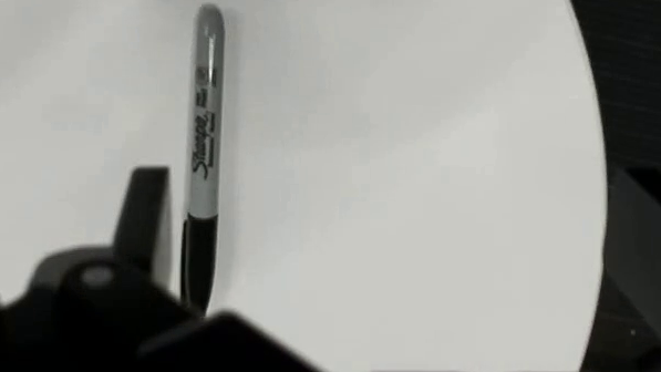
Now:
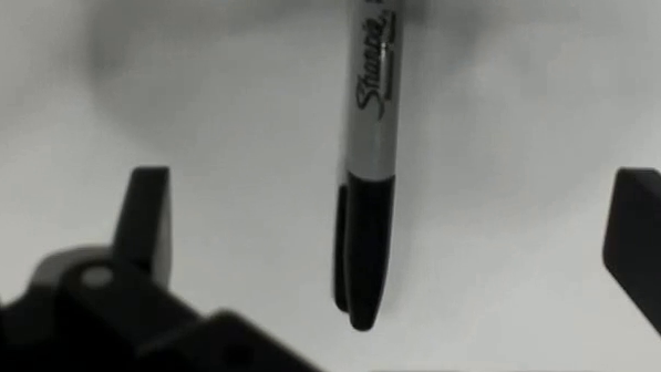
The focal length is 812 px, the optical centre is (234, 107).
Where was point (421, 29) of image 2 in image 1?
[231, 126]
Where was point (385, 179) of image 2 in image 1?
[211, 217]
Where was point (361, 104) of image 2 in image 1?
[194, 169]
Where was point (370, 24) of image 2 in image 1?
[198, 120]
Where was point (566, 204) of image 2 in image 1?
[332, 237]
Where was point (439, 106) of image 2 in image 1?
[247, 171]
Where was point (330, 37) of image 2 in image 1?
[175, 125]
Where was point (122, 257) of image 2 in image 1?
on the gripper
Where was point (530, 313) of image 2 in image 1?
[313, 310]
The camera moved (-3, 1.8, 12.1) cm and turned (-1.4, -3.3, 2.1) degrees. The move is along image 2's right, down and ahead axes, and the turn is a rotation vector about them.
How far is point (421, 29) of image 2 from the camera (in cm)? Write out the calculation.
Match in image 1: (231, 126)
Lens distortion: small
With the camera's turn undone = (231, 126) rotated by (1.4, 3.3, -2.1) degrees = (278, 105)
Shift in x = 278 - 421 = -143 px
Pixels from centre = 278 - 234 = 44 px
Depth = (focal length × move right - pixels from centre × move ahead) / shift = (812 × (-3) - 44 × 12.1) / (-143) = (-2436 - 532.4) / (-143) = -2968.4 / (-143) = 20.8 cm
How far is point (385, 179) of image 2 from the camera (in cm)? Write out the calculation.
Match in image 1: (211, 217)
Lens distortion: small
With the camera's turn undone = (211, 217) rotated by (1.4, 3.3, -2.1) degrees = (261, 197)
Shift in x = 261 - 385 = -124 px
Pixels from centre = 261 - 234 = 27 px
Depth = (focal length × move right - pixels from centre × move ahead) / shift = (812 × (-3) - 27 × 12.1) / (-124) = (-2436 - 326.7) / (-124) = -2762.7 / (-124) = 22.3 cm
